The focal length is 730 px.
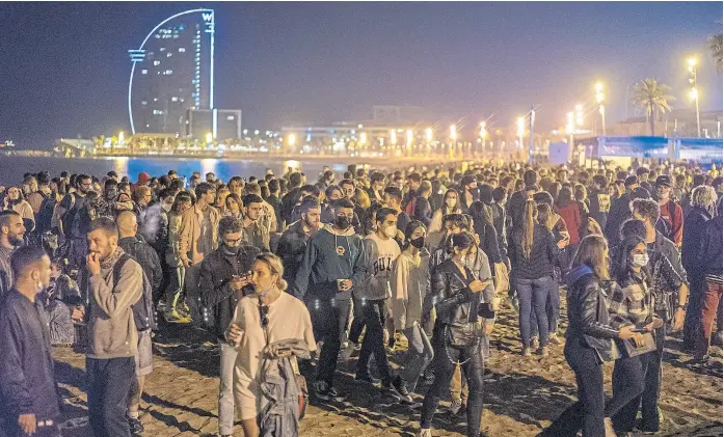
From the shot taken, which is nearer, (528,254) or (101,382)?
(101,382)

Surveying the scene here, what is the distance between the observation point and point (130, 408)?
615cm

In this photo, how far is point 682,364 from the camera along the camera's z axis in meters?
8.39

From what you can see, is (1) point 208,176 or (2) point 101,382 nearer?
(2) point 101,382

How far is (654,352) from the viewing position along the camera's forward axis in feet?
20.0

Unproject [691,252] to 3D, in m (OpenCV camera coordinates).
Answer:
(3.74, 0.39, 8.34)

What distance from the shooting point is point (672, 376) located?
7.96 meters

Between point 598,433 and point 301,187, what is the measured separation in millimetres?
6633

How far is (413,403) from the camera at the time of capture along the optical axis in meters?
7.03

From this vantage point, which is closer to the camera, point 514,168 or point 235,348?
point 235,348

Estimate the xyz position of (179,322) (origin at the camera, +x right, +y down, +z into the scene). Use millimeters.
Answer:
(-2609, 1482, 10477)

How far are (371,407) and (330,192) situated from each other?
320cm

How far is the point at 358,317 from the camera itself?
720cm

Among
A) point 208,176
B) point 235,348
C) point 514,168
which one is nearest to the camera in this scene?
point 235,348

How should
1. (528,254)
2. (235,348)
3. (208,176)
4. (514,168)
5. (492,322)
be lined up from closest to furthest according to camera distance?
(235,348)
(492,322)
(528,254)
(208,176)
(514,168)

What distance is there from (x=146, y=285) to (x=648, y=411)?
4.27 m

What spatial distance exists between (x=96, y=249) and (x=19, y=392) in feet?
3.30

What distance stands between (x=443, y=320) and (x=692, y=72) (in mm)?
46919

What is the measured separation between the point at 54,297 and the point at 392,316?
3.05 metres

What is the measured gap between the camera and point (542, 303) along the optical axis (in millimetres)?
8547

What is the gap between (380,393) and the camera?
732 cm

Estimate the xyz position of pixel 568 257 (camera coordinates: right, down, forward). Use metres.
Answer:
(2.90, 0.55, 10.30)

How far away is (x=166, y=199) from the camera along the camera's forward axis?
1115cm
